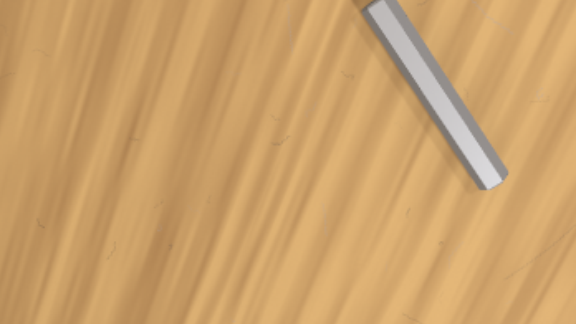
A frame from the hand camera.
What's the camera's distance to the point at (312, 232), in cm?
22.0
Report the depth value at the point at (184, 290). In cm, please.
23.1
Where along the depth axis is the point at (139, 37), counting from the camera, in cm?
21.2
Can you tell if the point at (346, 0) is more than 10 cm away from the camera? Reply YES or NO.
YES
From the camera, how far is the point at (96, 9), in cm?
21.1
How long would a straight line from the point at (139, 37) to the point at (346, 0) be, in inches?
2.0
